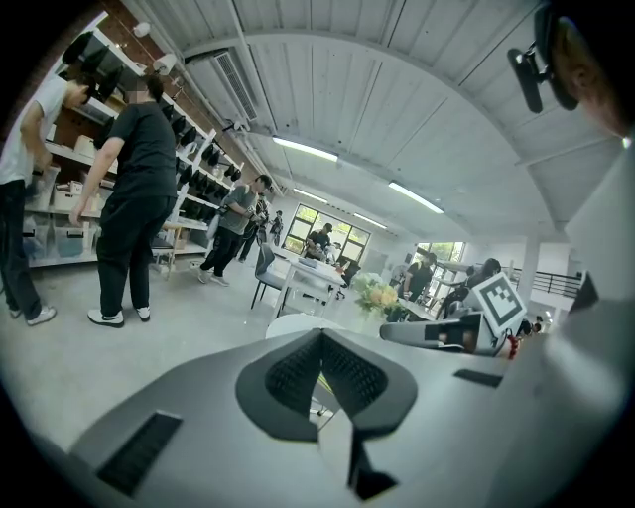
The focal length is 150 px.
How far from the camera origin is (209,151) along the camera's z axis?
1.60 meters

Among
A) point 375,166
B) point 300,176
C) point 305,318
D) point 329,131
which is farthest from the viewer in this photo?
point 300,176

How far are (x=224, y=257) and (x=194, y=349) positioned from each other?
1.36 m

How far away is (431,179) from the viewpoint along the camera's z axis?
2.10 m

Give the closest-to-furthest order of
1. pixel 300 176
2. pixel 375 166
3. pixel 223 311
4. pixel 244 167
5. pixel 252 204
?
1. pixel 223 311
2. pixel 252 204
3. pixel 375 166
4. pixel 244 167
5. pixel 300 176

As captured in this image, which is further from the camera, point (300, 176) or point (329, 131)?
point (300, 176)

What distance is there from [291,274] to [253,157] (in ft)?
11.10

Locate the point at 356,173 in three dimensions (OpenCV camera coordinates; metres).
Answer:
(0.892, -1.780, 3.025)

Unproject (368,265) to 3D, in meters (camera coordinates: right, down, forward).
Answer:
(1.613, 0.384, 4.468)

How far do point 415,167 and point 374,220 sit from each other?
240.5 centimetres

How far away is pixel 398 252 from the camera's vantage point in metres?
4.46

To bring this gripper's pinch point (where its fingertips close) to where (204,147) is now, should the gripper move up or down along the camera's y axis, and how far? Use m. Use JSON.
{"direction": "up", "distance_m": 1.501}

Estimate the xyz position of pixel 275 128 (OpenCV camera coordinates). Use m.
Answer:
(-0.753, -2.284, 2.211)

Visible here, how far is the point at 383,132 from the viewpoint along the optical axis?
5.564 ft

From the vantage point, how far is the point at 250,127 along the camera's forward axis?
2.42 meters

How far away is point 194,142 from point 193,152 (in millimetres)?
134

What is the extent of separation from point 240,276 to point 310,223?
2.71 metres

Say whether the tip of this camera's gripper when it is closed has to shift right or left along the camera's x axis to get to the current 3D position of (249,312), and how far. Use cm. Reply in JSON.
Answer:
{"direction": "left", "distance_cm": 82.3}

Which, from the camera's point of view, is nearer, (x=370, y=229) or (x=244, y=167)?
(x=244, y=167)

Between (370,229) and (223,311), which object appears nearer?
(223,311)

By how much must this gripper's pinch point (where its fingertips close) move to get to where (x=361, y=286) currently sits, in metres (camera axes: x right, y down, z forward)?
(0.185, 0.089, 0.504)

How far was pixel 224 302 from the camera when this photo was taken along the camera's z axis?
1.59 m

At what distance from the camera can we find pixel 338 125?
1912 mm

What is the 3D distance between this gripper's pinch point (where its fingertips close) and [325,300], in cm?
151.3

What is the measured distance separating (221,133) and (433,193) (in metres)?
4.30

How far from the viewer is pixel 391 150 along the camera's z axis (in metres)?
1.97

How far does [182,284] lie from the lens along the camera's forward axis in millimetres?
1421
